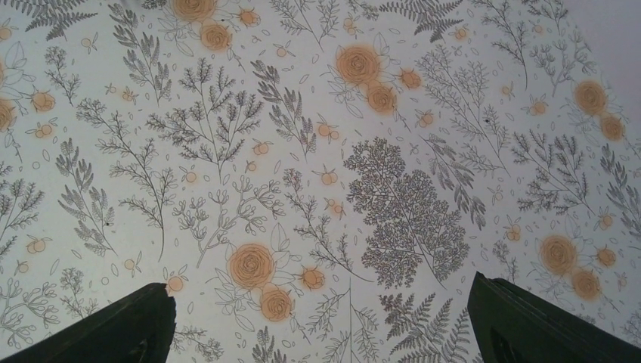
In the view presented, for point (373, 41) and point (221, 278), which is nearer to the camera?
point (221, 278)

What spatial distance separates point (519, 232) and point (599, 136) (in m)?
0.148

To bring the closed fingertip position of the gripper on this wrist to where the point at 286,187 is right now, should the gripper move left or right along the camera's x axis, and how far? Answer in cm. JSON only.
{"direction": "left", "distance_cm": 3.4}

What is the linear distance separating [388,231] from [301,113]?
14.0 cm

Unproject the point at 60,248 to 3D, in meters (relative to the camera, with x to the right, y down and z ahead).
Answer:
(-0.220, 0.054, 0.271)

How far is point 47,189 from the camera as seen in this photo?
0.904ft

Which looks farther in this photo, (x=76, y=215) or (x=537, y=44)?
(x=537, y=44)

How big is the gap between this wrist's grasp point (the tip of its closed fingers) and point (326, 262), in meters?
0.205

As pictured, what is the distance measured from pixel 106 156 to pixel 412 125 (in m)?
0.287

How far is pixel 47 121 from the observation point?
0.930 feet

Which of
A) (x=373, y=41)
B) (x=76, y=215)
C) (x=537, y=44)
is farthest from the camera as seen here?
(x=537, y=44)

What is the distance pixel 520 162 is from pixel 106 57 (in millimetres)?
419

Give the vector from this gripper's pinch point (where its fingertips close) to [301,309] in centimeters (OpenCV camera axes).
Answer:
(-2.0, 7.7, 19.3)

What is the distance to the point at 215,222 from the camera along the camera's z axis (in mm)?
290

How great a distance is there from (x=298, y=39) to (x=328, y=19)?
4.0 cm

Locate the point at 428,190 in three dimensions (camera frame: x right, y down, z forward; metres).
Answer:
(0.105, 0.006, 0.319)

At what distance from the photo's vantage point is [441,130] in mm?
330

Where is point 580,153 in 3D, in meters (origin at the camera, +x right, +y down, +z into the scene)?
(0.280, -0.033, 0.347)

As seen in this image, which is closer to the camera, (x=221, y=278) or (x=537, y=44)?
(x=221, y=278)

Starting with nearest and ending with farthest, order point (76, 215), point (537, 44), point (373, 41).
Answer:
point (76, 215), point (373, 41), point (537, 44)

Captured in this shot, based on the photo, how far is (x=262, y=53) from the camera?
317 millimetres

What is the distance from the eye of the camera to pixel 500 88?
0.345 metres

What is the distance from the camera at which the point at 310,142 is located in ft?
1.019

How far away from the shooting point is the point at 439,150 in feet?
1.071

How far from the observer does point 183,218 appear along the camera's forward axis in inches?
11.28

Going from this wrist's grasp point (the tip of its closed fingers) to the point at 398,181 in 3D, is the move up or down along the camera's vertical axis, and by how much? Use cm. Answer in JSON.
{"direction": "up", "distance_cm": 3.7}

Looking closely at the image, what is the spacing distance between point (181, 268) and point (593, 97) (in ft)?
1.524
